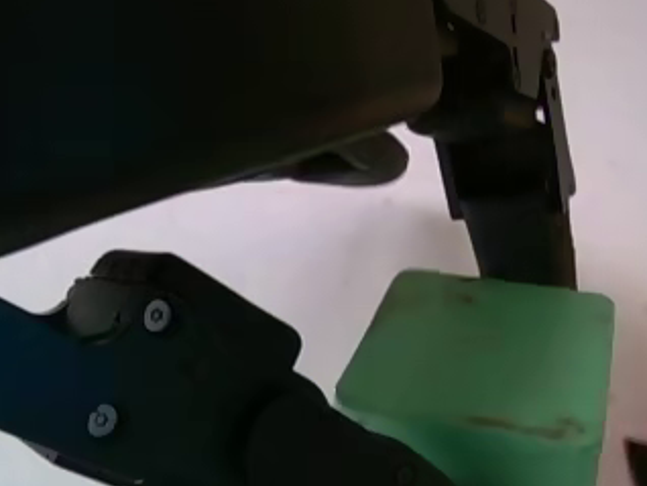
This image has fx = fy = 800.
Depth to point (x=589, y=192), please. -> roughly 32.4 cm
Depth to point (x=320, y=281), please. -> roughly 24.1 cm
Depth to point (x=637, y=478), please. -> roughly 24.0 cm
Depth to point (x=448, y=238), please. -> roughly 27.3 cm
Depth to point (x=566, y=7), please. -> roughly 41.7 cm
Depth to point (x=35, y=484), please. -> roughly 17.2 cm
